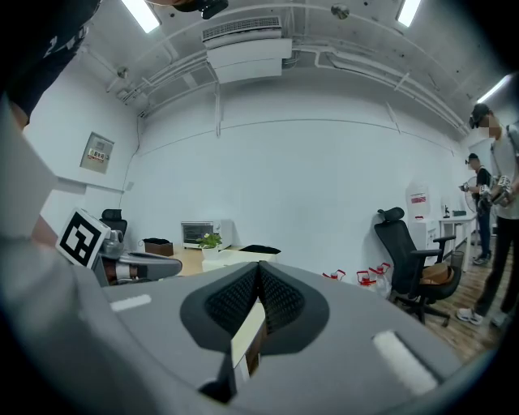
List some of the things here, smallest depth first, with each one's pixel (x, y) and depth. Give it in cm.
- potted green plant: [209, 244]; 57.0 cm
- white table: [225, 258]; 59.3 cm
- brown box: [166, 250]; 71.9 cm
- black office chair: [255, 248]; 86.2 cm
- white toaster oven: [191, 231]; 97.5 cm

